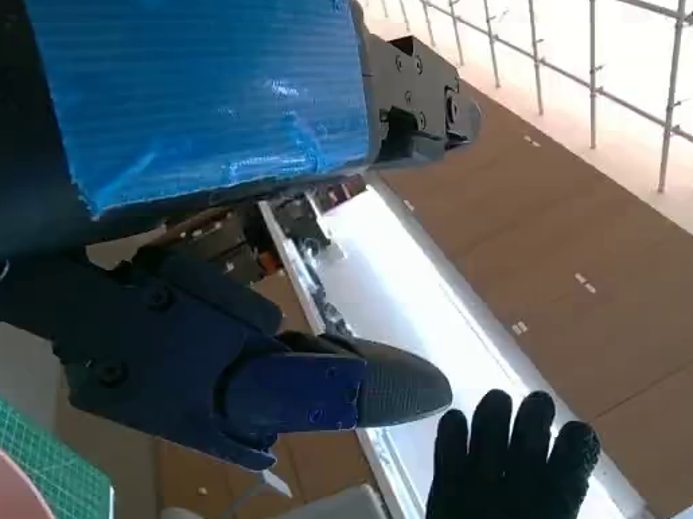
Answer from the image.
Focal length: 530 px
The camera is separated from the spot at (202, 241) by 3.15m.
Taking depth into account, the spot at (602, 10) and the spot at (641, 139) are 0.80m apart.
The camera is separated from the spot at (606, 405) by 1.94m.
